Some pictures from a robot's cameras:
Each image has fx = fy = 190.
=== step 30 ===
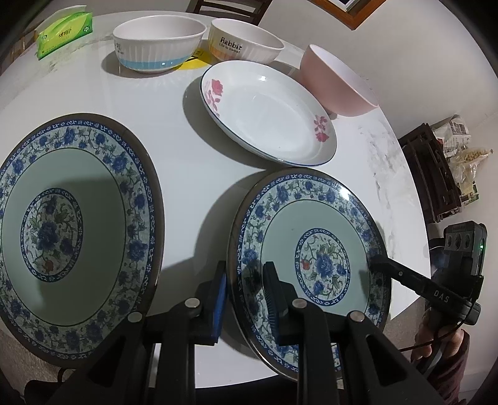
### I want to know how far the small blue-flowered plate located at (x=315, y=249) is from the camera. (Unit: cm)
Depth: 16.7 centimeters.

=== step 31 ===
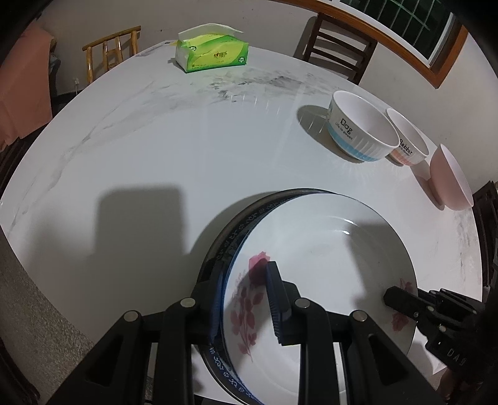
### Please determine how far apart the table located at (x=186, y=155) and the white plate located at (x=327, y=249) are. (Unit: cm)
17.0 centimeters or so.

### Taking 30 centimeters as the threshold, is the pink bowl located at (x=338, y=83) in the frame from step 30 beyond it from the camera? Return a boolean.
False

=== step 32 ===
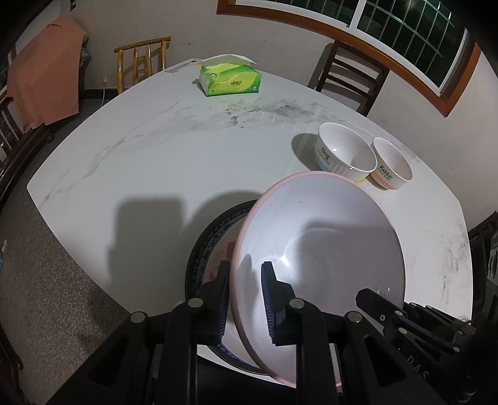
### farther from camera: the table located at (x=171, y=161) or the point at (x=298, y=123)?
That would be the point at (x=298, y=123).

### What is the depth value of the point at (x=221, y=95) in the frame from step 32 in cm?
38.7 centimeters.

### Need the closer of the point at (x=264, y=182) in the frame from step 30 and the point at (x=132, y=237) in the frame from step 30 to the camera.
The point at (x=132, y=237) in the frame from step 30, I think.

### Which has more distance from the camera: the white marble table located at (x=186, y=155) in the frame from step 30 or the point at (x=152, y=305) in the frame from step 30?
The white marble table located at (x=186, y=155) in the frame from step 30 is farther.

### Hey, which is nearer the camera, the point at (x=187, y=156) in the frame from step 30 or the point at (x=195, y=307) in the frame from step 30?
I'd say the point at (x=195, y=307) in the frame from step 30.

